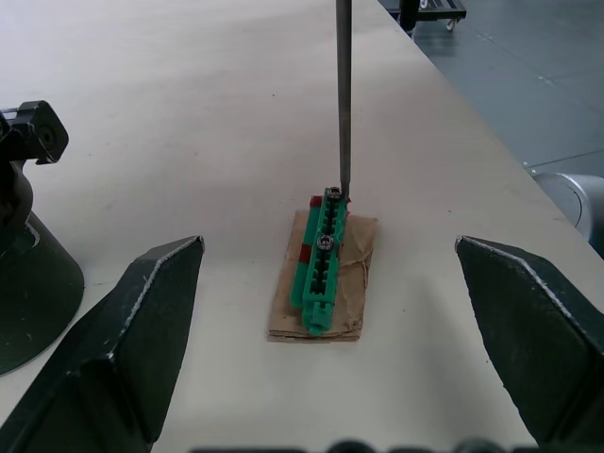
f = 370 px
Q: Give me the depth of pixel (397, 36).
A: Approx. 253 mm
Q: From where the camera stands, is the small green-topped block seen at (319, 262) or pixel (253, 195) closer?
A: The small green-topped block seen at (319, 262)
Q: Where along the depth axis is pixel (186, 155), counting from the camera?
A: Approx. 171 mm
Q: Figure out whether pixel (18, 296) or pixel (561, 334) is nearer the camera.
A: Pixel (561, 334)
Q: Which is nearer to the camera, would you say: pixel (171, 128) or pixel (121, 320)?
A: Pixel (121, 320)
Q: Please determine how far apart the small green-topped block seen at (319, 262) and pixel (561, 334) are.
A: Approx. 63 mm
